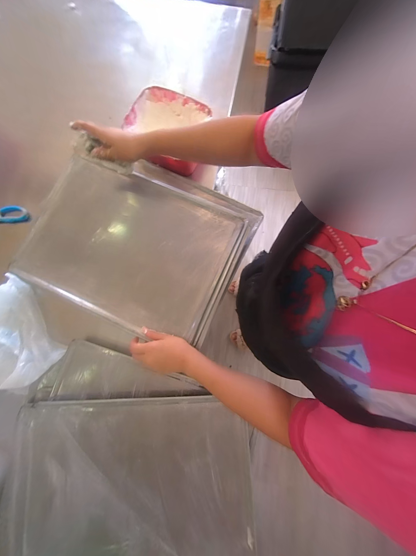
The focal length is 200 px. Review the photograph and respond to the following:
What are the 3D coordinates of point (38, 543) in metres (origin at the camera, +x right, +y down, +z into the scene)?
(-0.325, 0.509, 0.389)

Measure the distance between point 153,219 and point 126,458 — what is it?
1.730ft

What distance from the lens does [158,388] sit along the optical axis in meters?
0.447

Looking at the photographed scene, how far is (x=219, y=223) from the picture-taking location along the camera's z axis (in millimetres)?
459

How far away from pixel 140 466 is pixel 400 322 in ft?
1.747

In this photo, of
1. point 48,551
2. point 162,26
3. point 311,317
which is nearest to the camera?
point 311,317

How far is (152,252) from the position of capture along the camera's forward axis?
460mm

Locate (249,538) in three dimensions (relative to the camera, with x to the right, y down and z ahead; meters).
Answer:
(0.080, 0.502, 0.393)

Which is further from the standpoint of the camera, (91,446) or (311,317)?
(91,446)

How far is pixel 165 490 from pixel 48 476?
0.795ft

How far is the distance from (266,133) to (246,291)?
0.306 m

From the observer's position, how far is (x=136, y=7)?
0.595 meters

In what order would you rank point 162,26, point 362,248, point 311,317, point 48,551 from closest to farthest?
point 362,248
point 311,317
point 48,551
point 162,26

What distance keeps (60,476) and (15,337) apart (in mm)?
307

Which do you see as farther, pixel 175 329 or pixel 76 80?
pixel 76 80

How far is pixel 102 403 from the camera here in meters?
0.421

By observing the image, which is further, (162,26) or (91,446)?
(162,26)

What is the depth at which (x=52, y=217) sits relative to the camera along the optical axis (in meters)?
0.464

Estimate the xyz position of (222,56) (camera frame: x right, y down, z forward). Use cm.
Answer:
(4.2, -65.3, 56.9)

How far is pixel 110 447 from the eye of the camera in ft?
1.384

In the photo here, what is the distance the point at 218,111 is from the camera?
56.4cm

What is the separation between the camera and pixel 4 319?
46.7 centimetres

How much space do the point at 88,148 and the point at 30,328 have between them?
1.388 ft
